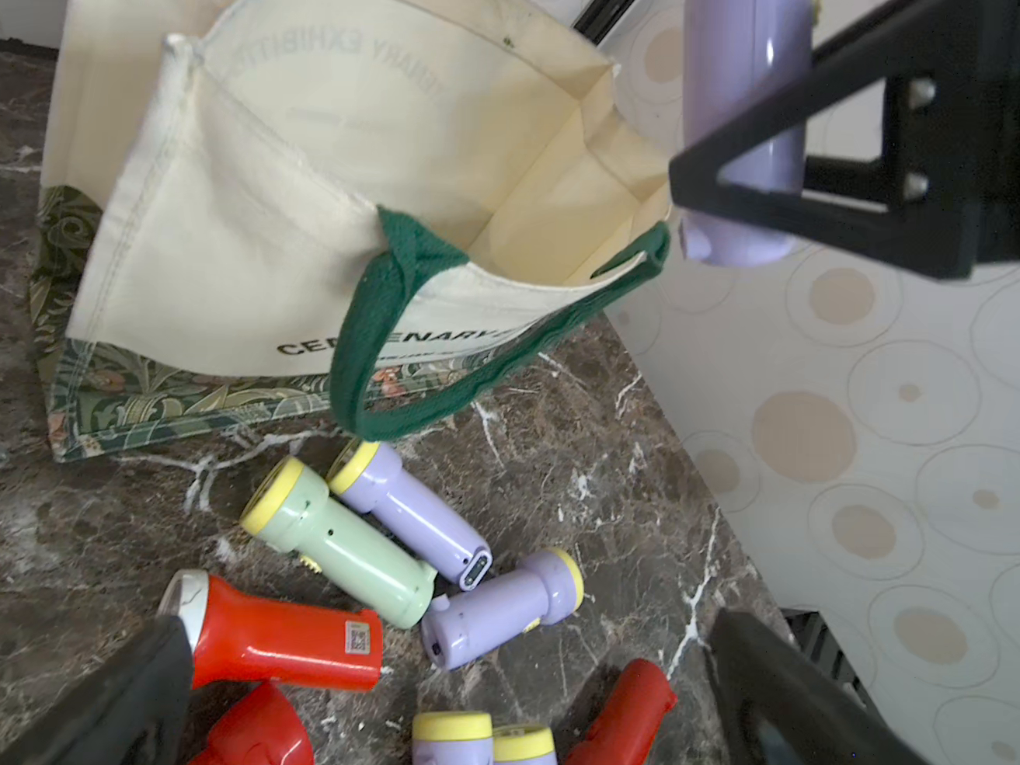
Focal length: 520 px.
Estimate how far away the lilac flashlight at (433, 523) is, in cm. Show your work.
Physical span ≈ 12.3 cm
Edges: (341, 455), (490, 566)
Span in pixels = √((490 − 341)² + (566 − 455)²) = 186 px
Distance = focal length × physical span / span in pixels = 520 × 12.3 / 186 = 34.4 cm
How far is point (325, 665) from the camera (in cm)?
27.3
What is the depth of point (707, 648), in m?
0.489
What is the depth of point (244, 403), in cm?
34.2
